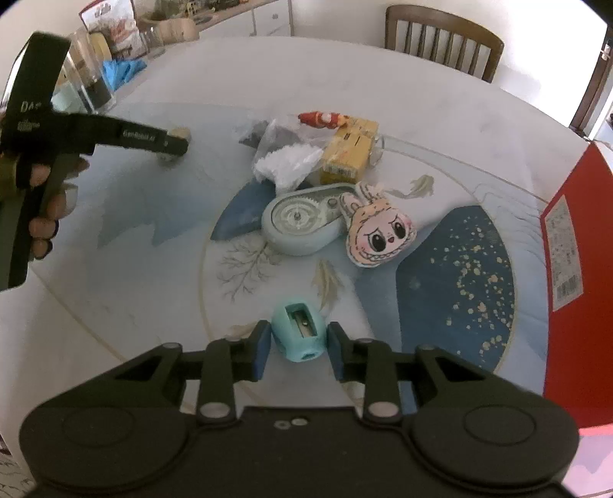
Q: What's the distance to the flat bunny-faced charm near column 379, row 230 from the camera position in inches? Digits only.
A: 7.0
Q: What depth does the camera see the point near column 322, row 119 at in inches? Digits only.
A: 8.7
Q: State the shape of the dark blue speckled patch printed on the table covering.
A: It is a rounded, leaf-like shape.
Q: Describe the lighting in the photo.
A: The scene is evenly lit with soft, bright light.
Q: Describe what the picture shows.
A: A black two-jawed gripper is positioned around a small turquoise pencil sharpener on a table with a patterned covering, with a few small items behind it, a red box on the right and another gripper held by a hand on the left.
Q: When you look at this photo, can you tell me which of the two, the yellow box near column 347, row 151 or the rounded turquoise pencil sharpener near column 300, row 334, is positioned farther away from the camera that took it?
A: yellow box
